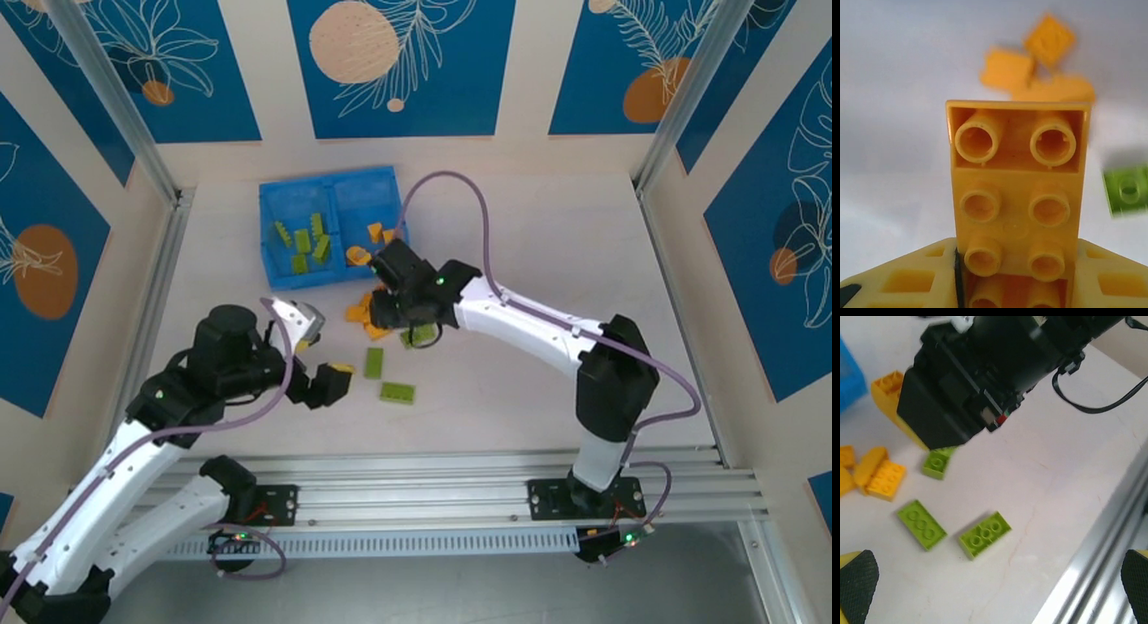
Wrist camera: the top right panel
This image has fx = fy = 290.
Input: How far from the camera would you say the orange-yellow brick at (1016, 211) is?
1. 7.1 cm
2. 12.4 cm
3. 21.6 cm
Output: 1
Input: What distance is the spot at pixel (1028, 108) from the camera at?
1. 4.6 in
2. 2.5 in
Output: 2
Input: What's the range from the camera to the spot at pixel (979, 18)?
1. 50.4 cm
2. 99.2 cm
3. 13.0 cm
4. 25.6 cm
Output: 4
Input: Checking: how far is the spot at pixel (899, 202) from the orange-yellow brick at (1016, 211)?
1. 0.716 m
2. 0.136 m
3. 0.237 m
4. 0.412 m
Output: 3
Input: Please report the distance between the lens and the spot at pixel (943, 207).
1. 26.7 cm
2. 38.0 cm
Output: 1
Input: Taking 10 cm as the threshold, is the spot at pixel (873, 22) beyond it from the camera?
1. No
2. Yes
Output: 2
